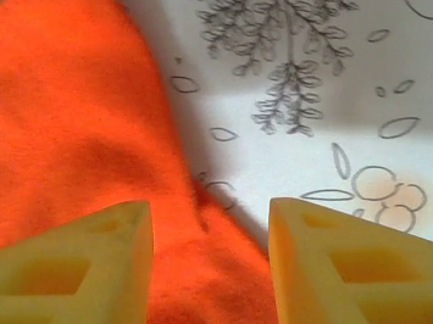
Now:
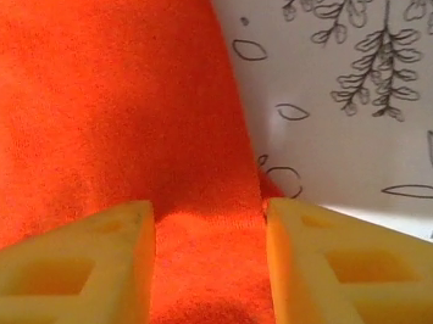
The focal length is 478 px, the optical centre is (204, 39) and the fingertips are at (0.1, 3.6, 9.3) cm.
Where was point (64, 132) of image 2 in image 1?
[33, 163]
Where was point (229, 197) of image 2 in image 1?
[175, 210]
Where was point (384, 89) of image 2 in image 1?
[295, 110]
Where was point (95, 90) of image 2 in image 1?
[58, 125]
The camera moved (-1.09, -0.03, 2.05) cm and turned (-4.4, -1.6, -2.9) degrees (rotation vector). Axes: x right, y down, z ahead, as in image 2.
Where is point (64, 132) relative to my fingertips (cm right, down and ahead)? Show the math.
Same point in image 1: (33, 163)
Lens distortion: small
With the camera's turn undone = (33, 163) rotated by (4.4, 1.6, 2.9) degrees = (46, 115)
Parallax in x = 46 − 64 = -18 px
Pixels from centre = 46 − 204 = -158 px
Depth = (focal length × move right − pixels from centre × move ahead) / parallax = (478 × (-1.09) − (-158) × 2.05) / (-18) = (-521.02 − (-323.9)) / (-18) = -197.12 / (-18) = 11.0 cm
Right of the camera = (x − centre x) × depth / focal length = (64 − 204) × 11.0 / 478 = -3.2 cm
Down from the camera = (y − centre y) × depth / focal length = (132 − 39) × 11.0 / 478 = 2.1 cm
Offset = (right, down, depth) − fingertips = (-3.2, 2.1, 11.0) − (0.1, 3.6, 9.3) = (-3.3, -1.5, 1.7) cm
Between the fingers? no
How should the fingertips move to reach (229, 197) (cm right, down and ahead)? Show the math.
Same point in image 1: (175, 210)
Lens distortion: small
With the camera's turn undone = (175, 210) rotated by (4.4, 1.6, 2.9) degrees = (181, 168)
Parallax in x = 181 − 229 = -48 px
Pixels from centre = 181 − 204 = -23 px
Depth = (focal length × move right − pixels from centre × move ahead) / parallax = (478 × (-1.09) − (-23) × 2.05) / (-48) = (-521.02 − (-47.15)) / (-48) = -473.87 / (-48) = 9.9 cm
Right of the camera = (x − centre x) × depth / focal length = (229 − 204) × 9.9 / 478 = 0.5 cm
Down from the camera = (y − centre y) × depth / focal length = (197 − 39) × 9.9 / 478 = 3.3 cm
Offset = (right, down, depth) − fingertips = (0.5, 3.3, 9.9) − (0.1, 3.6, 9.3) = (0.4, -0.3, 0.6) cm
Between the fingers? maybe
